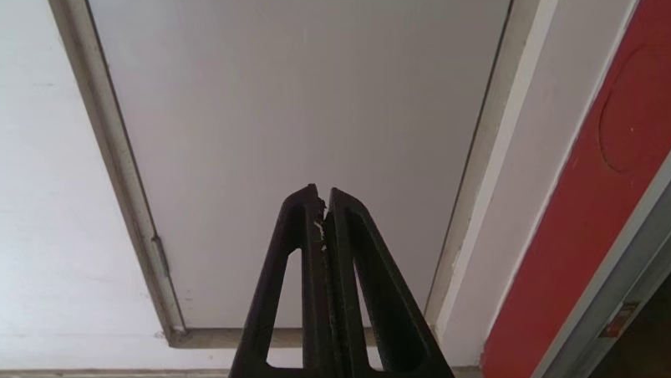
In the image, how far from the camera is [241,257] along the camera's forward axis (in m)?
0.982

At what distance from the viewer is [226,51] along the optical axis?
70.3cm

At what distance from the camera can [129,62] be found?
0.702 m

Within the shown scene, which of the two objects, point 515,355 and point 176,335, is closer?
point 515,355

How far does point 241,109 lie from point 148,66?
13.7cm

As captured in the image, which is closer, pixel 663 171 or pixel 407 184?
pixel 663 171

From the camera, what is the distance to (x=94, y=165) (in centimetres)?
77.0

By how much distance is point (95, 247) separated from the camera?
0.888 metres

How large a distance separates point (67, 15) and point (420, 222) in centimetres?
62.0

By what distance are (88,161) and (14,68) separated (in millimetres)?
161

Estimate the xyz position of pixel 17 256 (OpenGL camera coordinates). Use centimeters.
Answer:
(-55.8, -11.6, -89.1)

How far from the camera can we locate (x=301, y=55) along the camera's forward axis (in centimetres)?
71.8

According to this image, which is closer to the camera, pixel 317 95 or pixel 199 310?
pixel 317 95

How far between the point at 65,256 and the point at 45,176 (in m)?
0.187

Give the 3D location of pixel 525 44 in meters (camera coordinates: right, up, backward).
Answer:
(0.236, 0.181, -0.732)

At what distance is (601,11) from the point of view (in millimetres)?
676

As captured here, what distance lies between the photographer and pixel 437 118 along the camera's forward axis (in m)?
0.803
